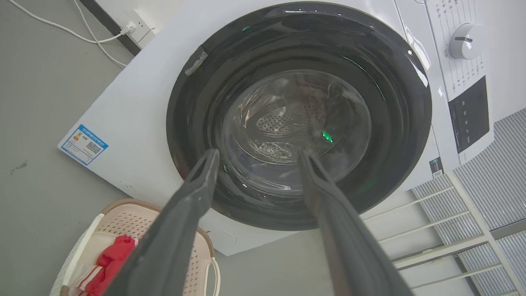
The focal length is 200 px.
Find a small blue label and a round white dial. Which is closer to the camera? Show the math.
Small blue label: at (84, 146), depth: about 45.6 cm
Round white dial: at (468, 38), depth: about 32.1 cm
Compare the depths: 32.1 < 45.6
Answer: round white dial
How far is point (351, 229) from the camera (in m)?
0.062
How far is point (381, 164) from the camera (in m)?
0.417
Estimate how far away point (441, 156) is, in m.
0.504
